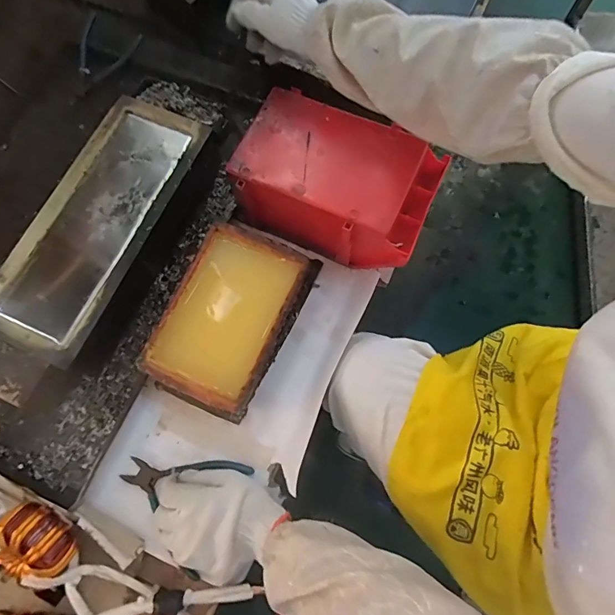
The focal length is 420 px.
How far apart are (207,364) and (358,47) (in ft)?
1.22

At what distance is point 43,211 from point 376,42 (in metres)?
0.44

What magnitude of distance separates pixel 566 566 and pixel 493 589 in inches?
8.96

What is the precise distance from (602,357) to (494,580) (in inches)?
12.12

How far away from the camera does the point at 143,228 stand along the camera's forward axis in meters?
0.50

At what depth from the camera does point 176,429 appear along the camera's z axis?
52.0 centimetres

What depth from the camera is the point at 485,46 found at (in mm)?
335

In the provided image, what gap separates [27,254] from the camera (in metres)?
0.50

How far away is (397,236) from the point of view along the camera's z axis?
0.51 meters

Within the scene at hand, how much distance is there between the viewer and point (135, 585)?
1.569 ft

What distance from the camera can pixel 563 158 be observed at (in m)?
0.31

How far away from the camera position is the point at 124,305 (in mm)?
549

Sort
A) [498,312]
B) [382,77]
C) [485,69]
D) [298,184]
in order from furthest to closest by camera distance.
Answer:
[498,312], [298,184], [382,77], [485,69]

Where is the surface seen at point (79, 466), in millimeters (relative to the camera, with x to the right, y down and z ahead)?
(-274, 190, 507)

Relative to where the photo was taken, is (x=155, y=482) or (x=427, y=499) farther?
(x=155, y=482)

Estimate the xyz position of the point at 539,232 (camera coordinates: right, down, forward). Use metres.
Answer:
(0.814, -0.264, 1.465)

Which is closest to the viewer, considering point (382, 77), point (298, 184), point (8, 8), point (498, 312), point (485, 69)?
point (485, 69)

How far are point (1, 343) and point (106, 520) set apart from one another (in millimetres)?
234

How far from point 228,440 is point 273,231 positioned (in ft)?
0.91

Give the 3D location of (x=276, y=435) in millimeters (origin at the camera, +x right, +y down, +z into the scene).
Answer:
(-38, 153, 510)

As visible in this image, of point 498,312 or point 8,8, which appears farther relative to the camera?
point 498,312

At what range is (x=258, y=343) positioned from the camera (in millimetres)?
479

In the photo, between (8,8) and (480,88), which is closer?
(480,88)
